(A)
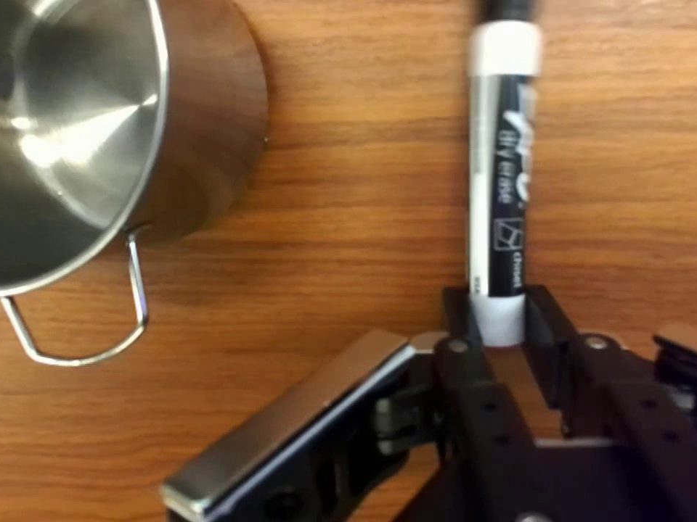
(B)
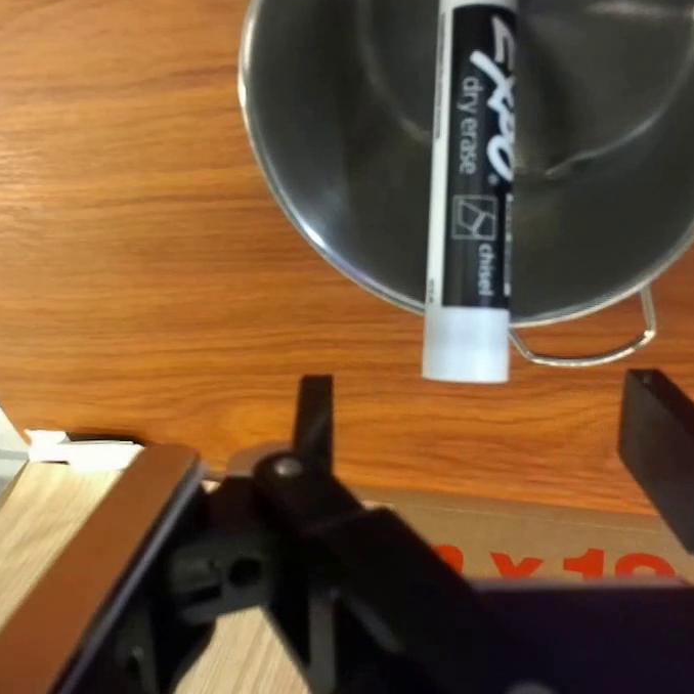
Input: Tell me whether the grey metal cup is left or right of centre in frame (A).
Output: left
